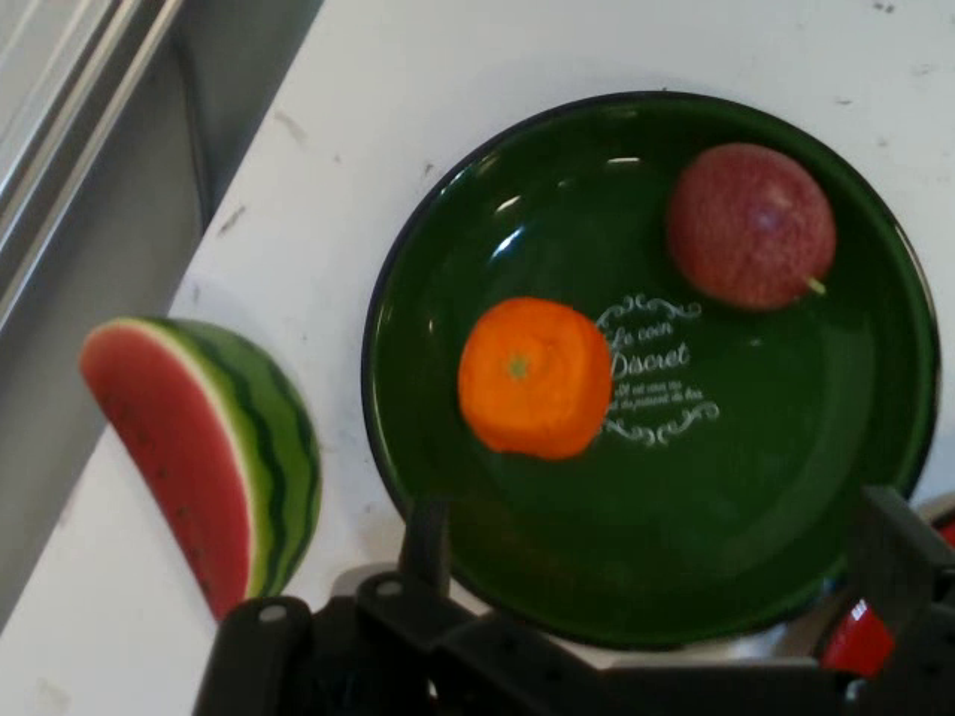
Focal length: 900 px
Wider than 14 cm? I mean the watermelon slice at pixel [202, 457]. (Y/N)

N

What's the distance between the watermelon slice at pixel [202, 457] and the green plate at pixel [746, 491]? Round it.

22 cm

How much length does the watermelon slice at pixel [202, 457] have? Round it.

12 cm

